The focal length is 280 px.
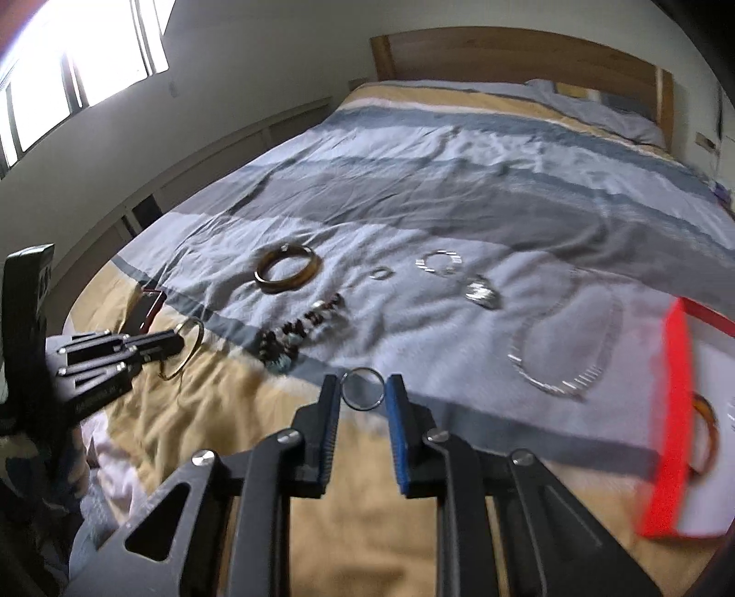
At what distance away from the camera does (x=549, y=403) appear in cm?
15.3

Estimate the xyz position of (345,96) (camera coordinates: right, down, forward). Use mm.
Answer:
(-129, -1544, 1612)

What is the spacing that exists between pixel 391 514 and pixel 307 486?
96mm

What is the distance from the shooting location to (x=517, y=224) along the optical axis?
0.941 feet

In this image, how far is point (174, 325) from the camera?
11.35 inches

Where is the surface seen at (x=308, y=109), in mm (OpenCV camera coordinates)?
(-374, -1373, 1551)

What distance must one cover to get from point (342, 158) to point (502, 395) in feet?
1.898

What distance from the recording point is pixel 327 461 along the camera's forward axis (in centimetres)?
7.6

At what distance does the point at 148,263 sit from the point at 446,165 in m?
0.587

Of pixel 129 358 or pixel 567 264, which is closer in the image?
pixel 129 358

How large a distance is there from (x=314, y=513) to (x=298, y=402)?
8.2 cm

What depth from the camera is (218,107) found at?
40.83 inches

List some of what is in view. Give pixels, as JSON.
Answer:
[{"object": "chain necklace", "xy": [568, 342]}, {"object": "small silver ring", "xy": [363, 389]}, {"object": "red tray", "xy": [675, 404]}]

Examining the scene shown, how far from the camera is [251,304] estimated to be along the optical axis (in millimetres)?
279

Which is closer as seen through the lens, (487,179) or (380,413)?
(380,413)

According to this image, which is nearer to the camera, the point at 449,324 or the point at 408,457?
the point at 408,457

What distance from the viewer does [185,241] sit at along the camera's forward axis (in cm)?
41.1

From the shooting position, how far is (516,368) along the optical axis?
0.579 feet
